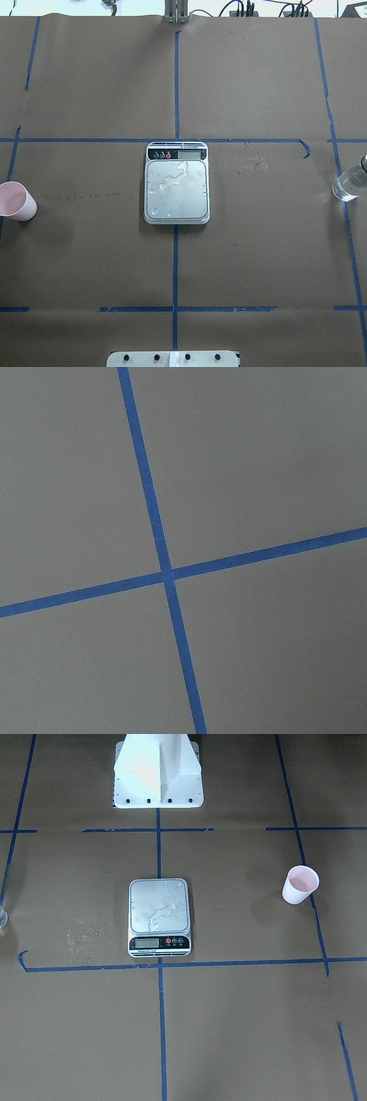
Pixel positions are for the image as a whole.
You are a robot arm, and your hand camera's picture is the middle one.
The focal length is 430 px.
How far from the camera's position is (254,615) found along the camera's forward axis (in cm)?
39.0

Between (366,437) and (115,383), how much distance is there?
23.7cm

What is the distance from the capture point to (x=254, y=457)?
0.395 meters

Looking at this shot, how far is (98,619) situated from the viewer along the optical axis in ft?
1.279

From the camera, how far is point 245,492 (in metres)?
0.394

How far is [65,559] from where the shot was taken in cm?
39.2

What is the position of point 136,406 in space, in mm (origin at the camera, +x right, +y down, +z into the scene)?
(-44, -134, 397)

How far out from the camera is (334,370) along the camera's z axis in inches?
15.65

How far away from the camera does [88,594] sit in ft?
1.281

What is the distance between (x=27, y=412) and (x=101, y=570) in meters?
0.164

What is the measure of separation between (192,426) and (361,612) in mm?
230

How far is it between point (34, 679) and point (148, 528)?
17.5cm

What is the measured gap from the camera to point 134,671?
0.388m

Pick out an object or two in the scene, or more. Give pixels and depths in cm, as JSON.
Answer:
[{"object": "tape cross", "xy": [167, 573], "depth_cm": 39.1}]

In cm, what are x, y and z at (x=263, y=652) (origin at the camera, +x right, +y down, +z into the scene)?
(7.2, 9.3, 38.9)
